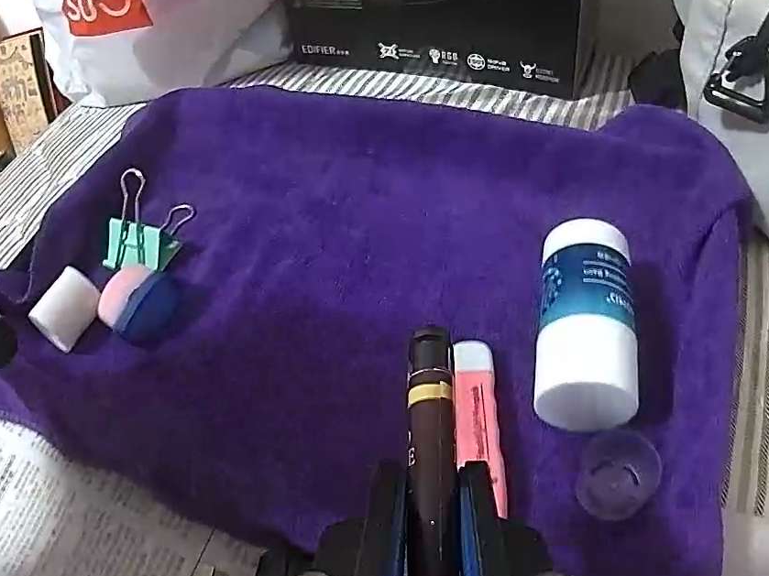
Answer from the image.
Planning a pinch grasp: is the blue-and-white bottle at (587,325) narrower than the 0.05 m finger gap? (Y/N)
Y
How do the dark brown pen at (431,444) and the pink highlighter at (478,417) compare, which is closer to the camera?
dark brown pen
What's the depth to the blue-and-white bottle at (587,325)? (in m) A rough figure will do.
0.18
